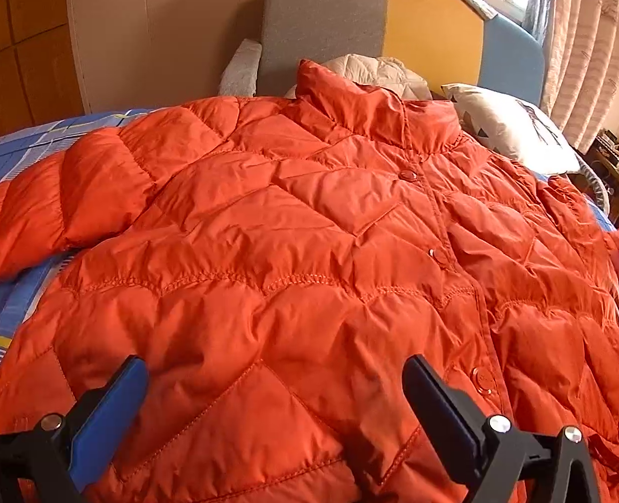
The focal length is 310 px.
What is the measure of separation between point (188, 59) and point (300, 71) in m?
1.09

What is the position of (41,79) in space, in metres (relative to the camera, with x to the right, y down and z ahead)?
(-1.060, -0.752, 0.760)

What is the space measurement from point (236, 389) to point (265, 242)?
0.263 feet

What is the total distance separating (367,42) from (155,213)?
3.143ft

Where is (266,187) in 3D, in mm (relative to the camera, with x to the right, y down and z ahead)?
(-29, -44, 210)

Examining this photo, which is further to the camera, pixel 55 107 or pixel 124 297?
pixel 55 107

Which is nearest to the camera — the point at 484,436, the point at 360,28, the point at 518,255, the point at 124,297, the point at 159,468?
the point at 484,436

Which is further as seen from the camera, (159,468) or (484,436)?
(159,468)

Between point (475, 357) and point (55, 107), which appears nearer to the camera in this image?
point (475, 357)

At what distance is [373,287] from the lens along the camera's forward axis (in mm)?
165

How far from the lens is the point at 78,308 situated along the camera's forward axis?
12.2 centimetres

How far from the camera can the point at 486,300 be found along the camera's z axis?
0.594 ft

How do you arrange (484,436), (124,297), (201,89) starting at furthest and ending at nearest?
(201,89)
(124,297)
(484,436)

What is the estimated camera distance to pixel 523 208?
283 millimetres

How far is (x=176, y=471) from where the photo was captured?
0.276ft

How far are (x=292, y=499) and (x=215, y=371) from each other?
60mm

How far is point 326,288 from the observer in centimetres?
15.5

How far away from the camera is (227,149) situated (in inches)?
9.78

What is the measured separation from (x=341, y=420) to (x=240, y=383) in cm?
4.4

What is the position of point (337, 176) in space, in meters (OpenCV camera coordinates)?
(0.023, -0.059, 0.241)

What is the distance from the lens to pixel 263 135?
0.27m

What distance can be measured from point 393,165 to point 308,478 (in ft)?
0.88

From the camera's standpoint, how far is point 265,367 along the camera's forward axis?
0.400 feet
